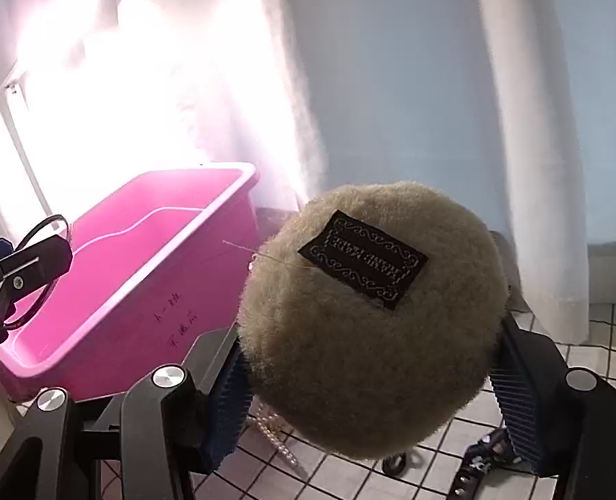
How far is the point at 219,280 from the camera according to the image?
456mm

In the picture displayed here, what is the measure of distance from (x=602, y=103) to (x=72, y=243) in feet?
2.100

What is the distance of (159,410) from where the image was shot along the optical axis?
0.237 feet

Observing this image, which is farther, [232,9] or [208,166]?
[208,166]

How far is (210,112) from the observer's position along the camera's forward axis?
518mm

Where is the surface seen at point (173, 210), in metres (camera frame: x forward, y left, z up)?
(0.614, 0.206, 0.055)

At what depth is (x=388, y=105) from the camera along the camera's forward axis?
0.396 metres

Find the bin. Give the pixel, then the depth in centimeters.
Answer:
(155, 279), 35.9 centimeters

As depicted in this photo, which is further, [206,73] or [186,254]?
[206,73]

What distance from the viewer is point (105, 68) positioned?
0.554 m

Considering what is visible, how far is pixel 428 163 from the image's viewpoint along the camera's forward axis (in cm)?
42.4

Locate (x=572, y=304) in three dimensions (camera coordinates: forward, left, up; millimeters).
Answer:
(339, -246, -58)

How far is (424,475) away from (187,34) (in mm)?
543

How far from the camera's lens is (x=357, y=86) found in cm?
35.6

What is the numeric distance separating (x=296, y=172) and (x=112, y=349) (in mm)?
253

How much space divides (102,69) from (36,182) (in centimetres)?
22.9

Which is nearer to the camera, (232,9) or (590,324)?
(590,324)

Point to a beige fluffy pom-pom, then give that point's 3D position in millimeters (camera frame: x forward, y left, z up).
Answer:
(364,348), at (82, -11, -20)

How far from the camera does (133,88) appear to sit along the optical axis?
1.738 feet
